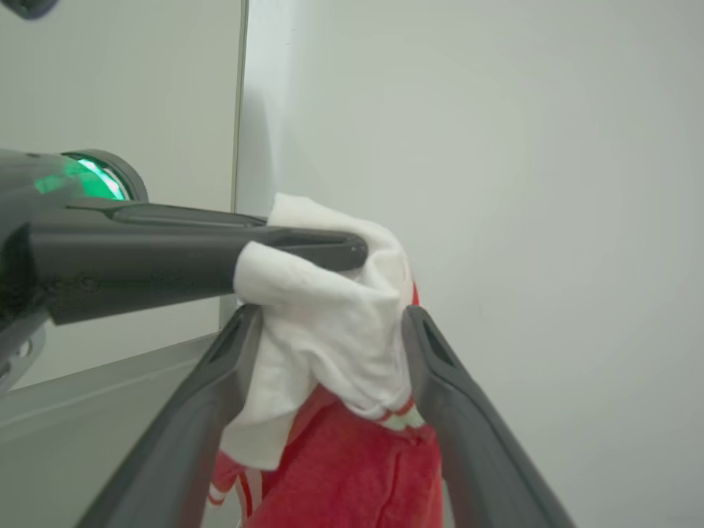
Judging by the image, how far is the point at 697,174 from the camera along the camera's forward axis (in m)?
0.427

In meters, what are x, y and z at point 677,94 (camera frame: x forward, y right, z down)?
(0.432, 0.386, -0.202)

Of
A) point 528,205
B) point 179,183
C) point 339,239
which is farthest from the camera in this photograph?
point 179,183

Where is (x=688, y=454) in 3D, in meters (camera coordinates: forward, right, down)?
(0.453, 0.455, 0.255)

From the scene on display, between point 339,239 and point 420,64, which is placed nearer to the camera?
point 339,239

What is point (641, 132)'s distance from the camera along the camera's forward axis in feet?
1.509

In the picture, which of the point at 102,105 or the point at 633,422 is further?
the point at 102,105

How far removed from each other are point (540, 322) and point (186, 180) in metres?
0.740

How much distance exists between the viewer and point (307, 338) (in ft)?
0.315

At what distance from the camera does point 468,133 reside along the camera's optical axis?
61.1 cm

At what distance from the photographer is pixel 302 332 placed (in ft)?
0.317

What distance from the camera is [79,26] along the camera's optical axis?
57.9cm

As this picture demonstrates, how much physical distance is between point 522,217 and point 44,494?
3.070ft

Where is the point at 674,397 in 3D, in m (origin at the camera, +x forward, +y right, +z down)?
(0.461, 0.431, 0.177)

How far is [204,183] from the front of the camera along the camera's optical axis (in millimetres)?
797

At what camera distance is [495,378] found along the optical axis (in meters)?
0.628

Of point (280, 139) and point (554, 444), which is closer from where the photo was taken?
point (554, 444)

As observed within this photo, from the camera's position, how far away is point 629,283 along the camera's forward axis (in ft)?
1.593

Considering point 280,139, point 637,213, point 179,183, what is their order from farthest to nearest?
point 280,139 > point 179,183 > point 637,213

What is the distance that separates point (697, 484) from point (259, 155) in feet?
3.626

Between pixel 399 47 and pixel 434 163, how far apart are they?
8.78 inches

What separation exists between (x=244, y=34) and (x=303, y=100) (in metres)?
0.178

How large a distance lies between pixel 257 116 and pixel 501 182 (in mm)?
699
